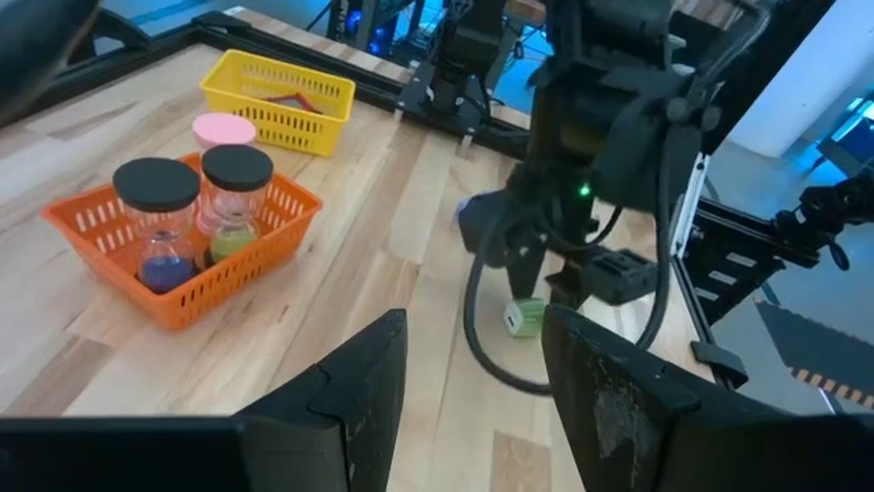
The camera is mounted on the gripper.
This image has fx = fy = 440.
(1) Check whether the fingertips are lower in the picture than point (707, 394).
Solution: No.
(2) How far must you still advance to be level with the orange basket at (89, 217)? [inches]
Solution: Around 7.8 inches to go.
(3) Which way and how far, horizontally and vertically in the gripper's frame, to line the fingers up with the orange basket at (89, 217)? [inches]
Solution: It's 10.1 inches left and 1.1 inches down.
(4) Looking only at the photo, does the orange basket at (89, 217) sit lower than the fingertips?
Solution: No.
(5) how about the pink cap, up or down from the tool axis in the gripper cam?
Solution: Up in the wrist-cam view.
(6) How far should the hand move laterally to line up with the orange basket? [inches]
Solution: Around 10.1 inches left.
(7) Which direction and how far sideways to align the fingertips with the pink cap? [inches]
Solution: Should be 6.8 inches left.
